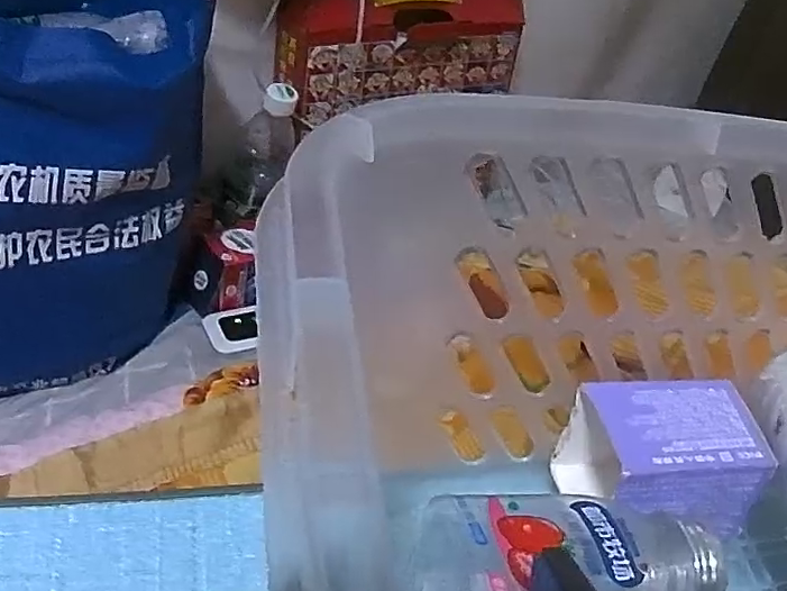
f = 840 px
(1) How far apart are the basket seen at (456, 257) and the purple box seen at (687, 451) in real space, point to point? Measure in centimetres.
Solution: 8 centimeters.
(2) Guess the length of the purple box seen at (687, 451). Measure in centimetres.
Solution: 6 centimeters.
